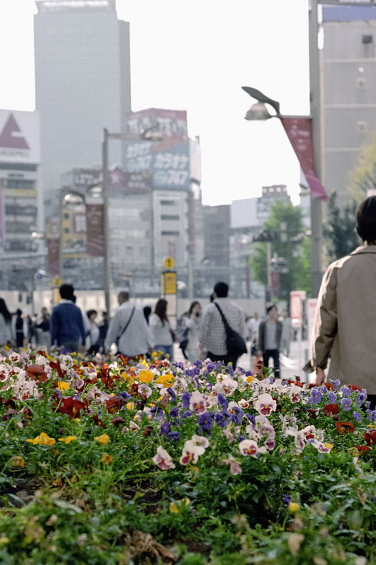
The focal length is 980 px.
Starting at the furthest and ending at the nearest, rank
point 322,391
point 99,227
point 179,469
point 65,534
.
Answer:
point 99,227
point 322,391
point 179,469
point 65,534

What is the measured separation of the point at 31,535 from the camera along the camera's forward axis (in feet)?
8.84

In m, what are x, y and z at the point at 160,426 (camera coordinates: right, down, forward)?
(-0.12, 0.61, 4.17)

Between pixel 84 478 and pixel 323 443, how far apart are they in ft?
3.63

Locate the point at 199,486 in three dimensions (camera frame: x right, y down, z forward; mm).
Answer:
(40, 714, 3453)

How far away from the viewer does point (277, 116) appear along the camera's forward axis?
12621mm

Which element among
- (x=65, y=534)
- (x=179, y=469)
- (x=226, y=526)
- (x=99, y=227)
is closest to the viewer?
(x=65, y=534)

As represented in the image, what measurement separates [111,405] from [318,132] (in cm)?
864

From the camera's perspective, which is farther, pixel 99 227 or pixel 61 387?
pixel 99 227

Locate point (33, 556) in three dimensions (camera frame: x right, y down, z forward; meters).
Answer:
(-0.41, 0.73, 2.61)

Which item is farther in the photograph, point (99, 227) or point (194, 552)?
point (99, 227)

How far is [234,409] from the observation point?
4.10 m

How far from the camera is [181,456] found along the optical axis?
388 centimetres

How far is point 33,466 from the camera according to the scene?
3.90 meters

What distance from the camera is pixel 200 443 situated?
3599 mm

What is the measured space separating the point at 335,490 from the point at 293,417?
821 mm

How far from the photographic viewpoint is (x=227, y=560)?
2.57 meters

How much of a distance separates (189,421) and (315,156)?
877 cm

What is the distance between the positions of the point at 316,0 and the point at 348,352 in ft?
27.9

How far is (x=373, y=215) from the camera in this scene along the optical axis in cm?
555

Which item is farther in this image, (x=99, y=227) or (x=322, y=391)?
(x=99, y=227)

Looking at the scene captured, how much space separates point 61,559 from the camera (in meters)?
2.69

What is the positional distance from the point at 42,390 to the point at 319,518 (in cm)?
271
